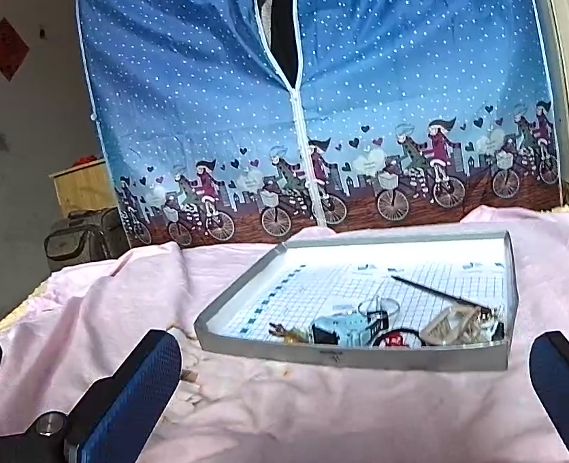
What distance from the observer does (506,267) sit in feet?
1.531

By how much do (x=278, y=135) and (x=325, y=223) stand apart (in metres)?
0.302

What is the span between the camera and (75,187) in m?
1.693

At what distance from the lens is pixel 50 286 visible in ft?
2.565

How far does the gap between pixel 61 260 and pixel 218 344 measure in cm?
126.3

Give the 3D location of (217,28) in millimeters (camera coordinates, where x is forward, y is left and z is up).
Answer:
(1177, 226, 618)

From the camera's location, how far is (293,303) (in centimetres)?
52.7

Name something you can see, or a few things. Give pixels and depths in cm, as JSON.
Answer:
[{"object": "blue polka-dot fabric wardrobe", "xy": [397, 48], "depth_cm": 106.0}, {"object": "jewelry", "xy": [399, 334], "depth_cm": 40.6}, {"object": "tray", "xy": [356, 357], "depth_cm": 37.0}]

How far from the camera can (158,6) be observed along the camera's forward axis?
3.979 feet

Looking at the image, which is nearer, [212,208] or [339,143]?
[339,143]

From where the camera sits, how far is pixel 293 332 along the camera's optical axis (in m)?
0.437

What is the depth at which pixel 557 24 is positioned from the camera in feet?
3.159

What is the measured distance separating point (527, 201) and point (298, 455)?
114.7 centimetres

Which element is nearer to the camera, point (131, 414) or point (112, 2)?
point (131, 414)

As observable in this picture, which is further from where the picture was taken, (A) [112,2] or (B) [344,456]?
(A) [112,2]

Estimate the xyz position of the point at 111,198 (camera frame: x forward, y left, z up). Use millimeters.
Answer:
(1637, 723, 129)

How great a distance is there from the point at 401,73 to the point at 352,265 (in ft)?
2.381

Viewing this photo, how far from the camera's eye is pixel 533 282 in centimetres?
40.7
